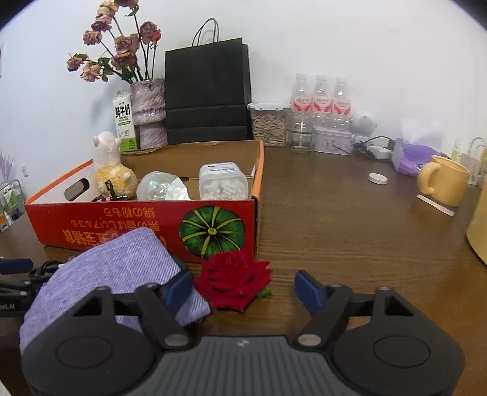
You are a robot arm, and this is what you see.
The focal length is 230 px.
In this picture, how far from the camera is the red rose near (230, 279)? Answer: 0.162 metres
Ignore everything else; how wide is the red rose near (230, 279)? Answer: 0.047 metres
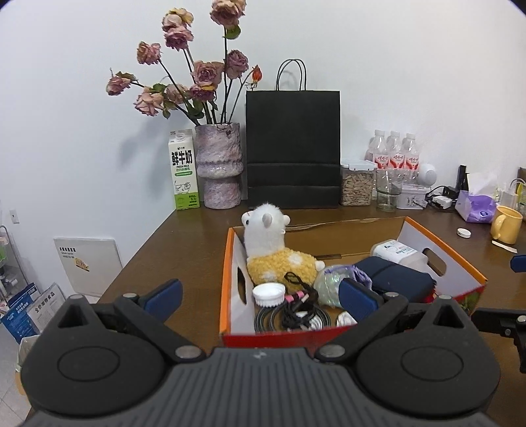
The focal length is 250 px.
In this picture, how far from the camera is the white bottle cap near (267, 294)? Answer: 0.295 metres
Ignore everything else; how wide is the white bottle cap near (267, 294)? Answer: 0.039 metres
